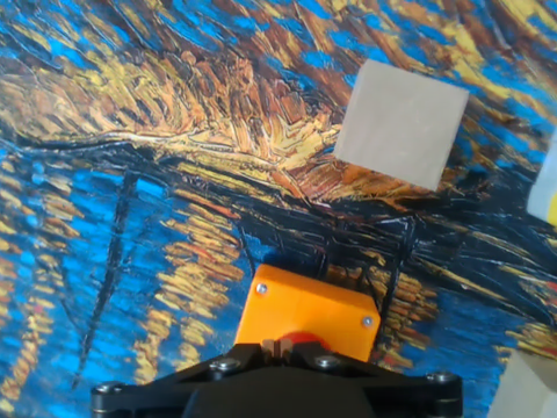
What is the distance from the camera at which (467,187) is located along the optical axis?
35.2 cm

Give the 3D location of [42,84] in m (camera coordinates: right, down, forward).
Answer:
(-0.160, -0.085, 0.360)

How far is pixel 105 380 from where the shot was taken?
38.4cm

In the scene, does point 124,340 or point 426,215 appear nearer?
point 426,215

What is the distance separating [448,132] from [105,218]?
9.25 inches

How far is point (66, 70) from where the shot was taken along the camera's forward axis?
35.8 cm

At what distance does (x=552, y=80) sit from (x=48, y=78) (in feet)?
1.10

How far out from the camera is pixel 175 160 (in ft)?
1.18

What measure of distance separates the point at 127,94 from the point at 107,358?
0.616ft

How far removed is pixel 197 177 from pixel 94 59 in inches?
4.10

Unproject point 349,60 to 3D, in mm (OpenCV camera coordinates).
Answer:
(47, -98, 346)

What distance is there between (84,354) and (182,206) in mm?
131

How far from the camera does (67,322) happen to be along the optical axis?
38.1cm

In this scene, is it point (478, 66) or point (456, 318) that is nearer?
point (478, 66)

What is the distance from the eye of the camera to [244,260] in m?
0.37

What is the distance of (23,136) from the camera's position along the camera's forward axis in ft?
1.19

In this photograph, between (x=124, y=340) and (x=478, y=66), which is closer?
(x=478, y=66)

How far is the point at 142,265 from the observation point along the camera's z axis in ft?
1.22

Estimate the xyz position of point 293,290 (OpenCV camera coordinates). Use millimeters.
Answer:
(8, 47, 304)

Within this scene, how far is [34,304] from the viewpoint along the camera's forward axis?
1.249 feet

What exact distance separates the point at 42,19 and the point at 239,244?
20.0 centimetres
